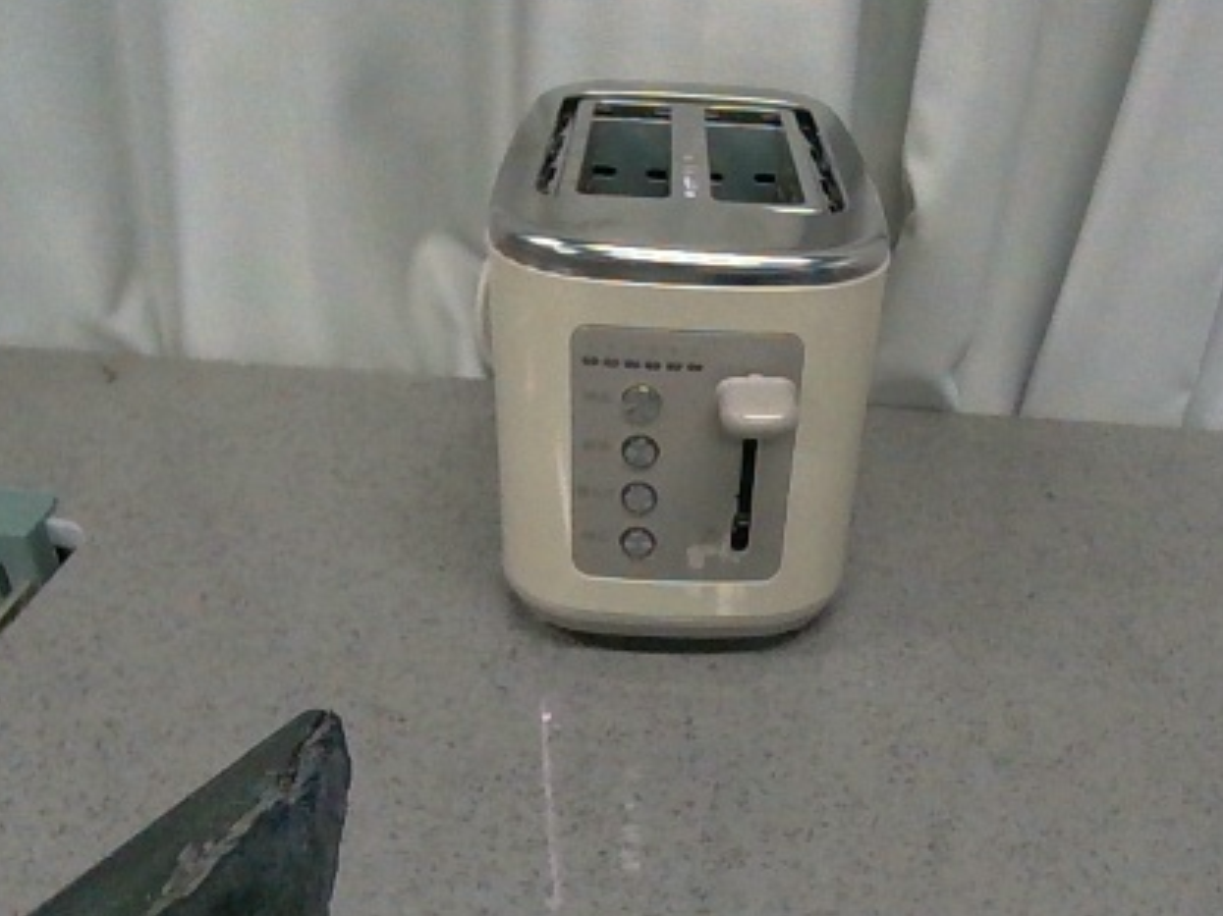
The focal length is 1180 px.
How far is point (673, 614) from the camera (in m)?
0.488
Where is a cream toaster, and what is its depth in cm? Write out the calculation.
Location: (732, 493)
Edges: (487, 344), (866, 379)
Apparent size = √((866 - 487)² + (379 - 344)²) = 381 px
Real size ≈ 14.4 cm
Distance = focal length · real size / apparent size = 1180 · 14.4 / 381 = 44.6 cm
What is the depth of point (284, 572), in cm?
54.7
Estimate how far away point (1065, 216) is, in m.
0.664
